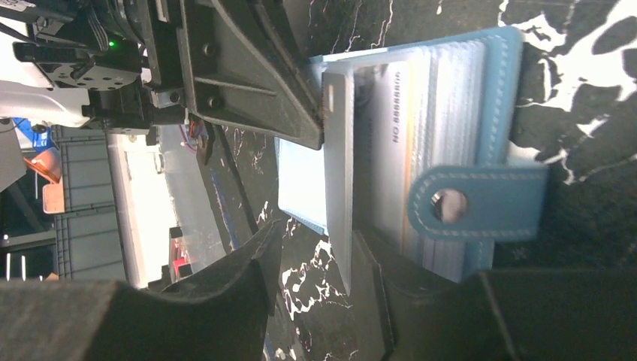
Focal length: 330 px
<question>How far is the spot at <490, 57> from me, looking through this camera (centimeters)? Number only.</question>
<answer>9.8</answer>
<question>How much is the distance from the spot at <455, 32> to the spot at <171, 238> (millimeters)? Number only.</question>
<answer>869</answer>
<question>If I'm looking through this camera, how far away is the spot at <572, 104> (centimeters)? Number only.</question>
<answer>9.2</answer>
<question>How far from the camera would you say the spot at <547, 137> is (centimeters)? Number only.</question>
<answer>9.8</answer>
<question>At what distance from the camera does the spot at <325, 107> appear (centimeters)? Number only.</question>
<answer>14.8</answer>
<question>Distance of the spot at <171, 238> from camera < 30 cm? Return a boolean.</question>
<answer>false</answer>
